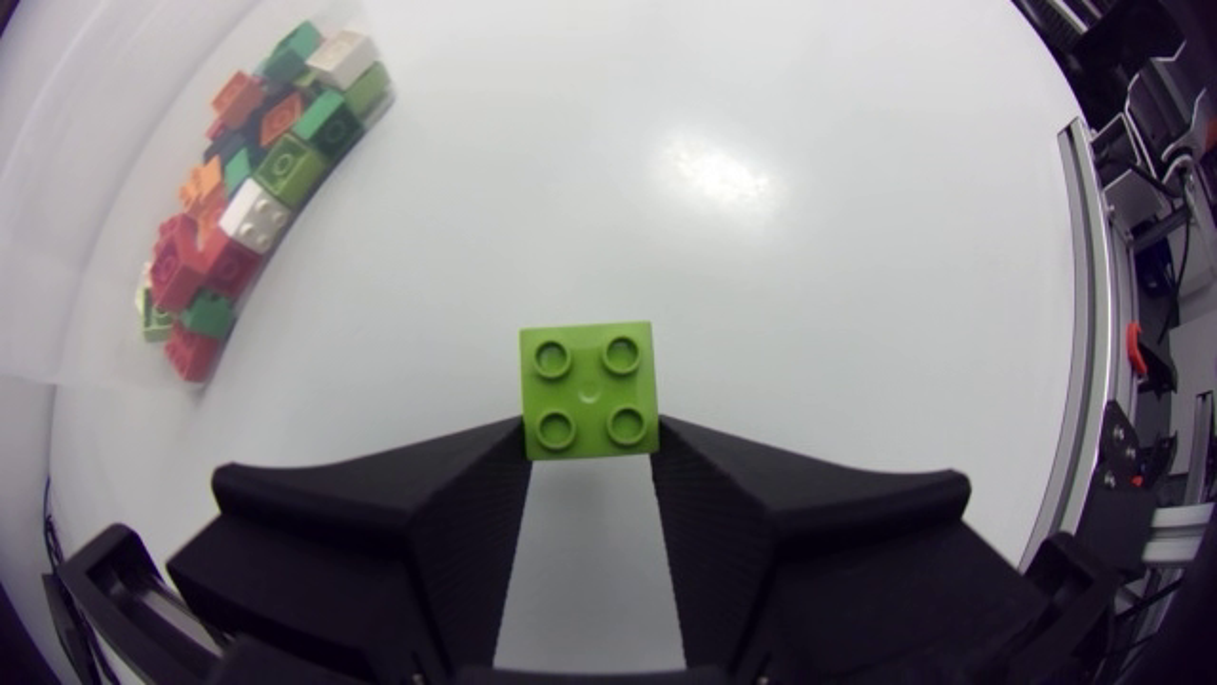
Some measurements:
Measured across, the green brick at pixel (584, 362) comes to 3.0 centimetres.
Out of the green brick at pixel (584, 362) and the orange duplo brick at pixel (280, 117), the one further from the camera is the orange duplo brick.
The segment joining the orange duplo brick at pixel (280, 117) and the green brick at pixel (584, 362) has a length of 19.3 centimetres.
